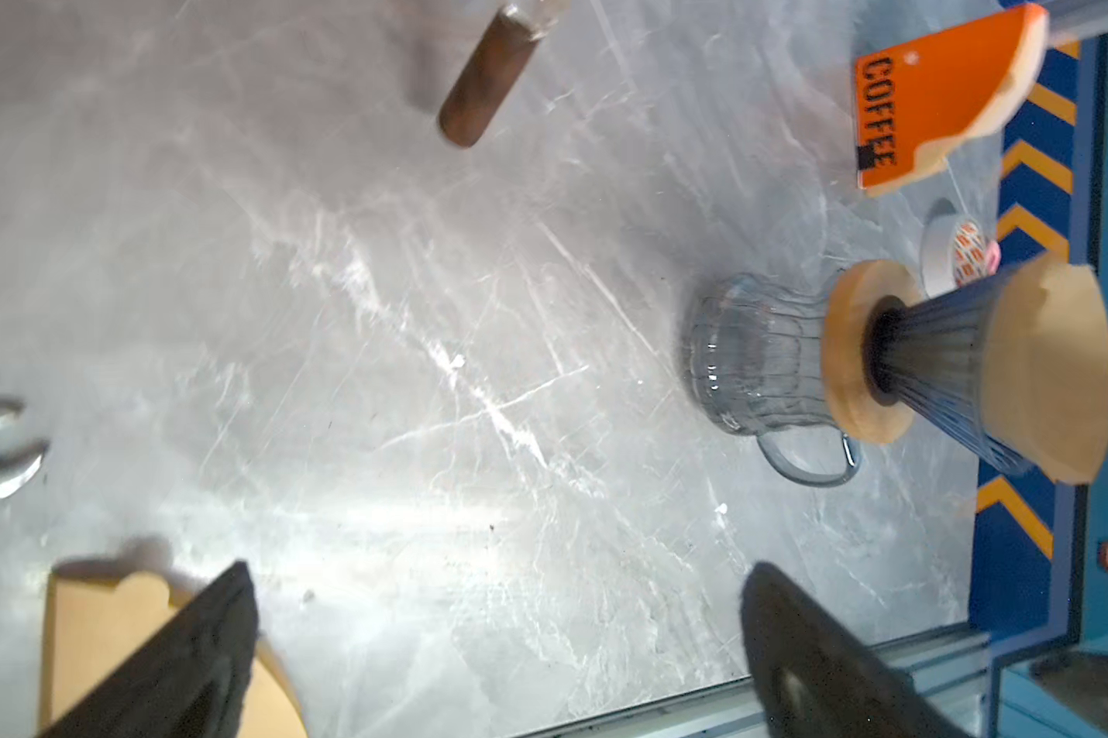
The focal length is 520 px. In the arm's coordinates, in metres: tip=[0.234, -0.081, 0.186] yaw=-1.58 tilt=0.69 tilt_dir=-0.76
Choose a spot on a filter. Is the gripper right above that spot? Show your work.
Filter: pixel (107, 638)
Where the gripper would land: (313, 417)
Offset right in the picture ≈ -0.077 m
Offset up in the picture ≈ -0.072 m
Picture right, in the arm's axes = (cos(yaw), sin(yaw)) = (cos(-1.58), sin(-1.58)) = (-0.009, -1.000)
Picture up, in the arm's axes = (-sin(yaw), cos(yaw)) = (1.000, -0.009)
Move = offset right × picture right + offset up × picture up = -0.077 × (-0.009, -1.000) + (-0.072) × (1.000, -0.009) = (-0.071, 0.078) m
New position = tip + move = (0.234, -0.081) + (-0.071, 0.078) = (0.163, -0.003) m
Distance to move = √((-0.071)² + 0.078²) = 0.105 m
Lined up (within 0.02 m)? 0.105 ≥ 0.02, so no
